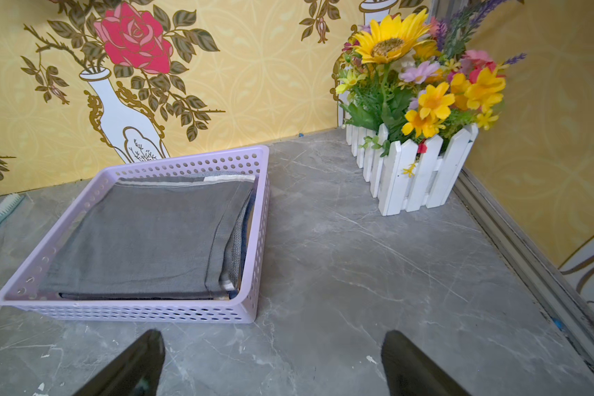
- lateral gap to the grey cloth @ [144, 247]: 17 cm to the left
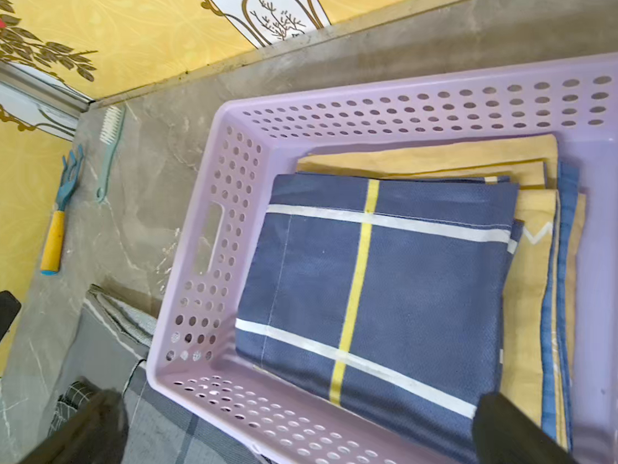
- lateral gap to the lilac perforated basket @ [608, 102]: 20 cm to the right
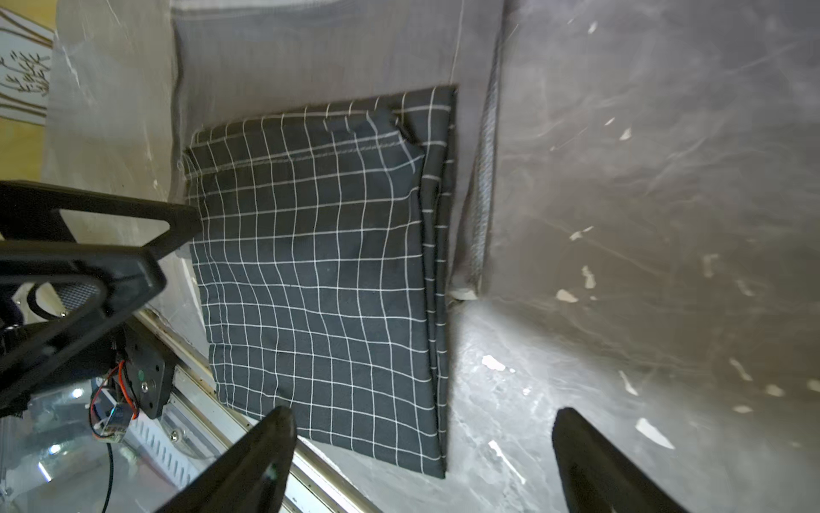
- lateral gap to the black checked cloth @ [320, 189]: 6 cm to the left
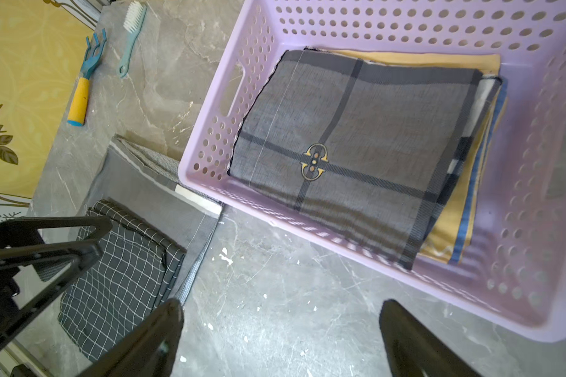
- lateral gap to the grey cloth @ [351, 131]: 8 cm to the right
